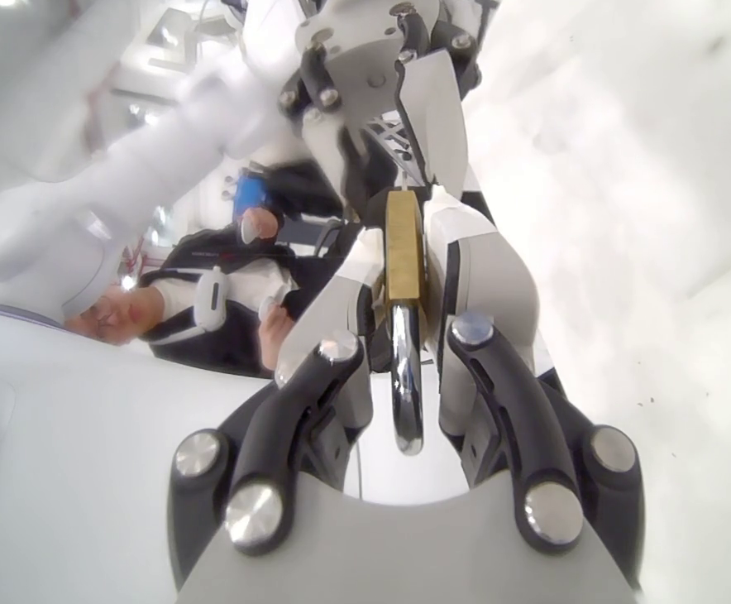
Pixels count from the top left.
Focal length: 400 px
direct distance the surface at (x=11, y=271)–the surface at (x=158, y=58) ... 529cm.
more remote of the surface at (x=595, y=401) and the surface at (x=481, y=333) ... The surface at (x=595, y=401).
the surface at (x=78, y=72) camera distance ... 411cm.
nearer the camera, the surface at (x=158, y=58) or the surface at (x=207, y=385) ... The surface at (x=207, y=385).
